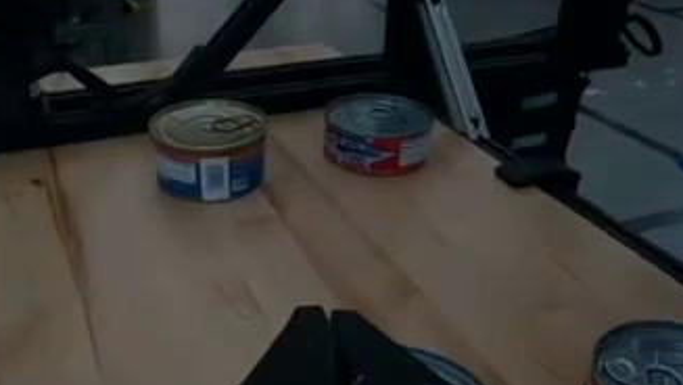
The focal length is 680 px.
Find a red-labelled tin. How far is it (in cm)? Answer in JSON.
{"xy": [379, 124], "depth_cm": 52.2}
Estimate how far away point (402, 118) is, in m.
0.53
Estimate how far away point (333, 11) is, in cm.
348.7
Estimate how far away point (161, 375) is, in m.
0.34
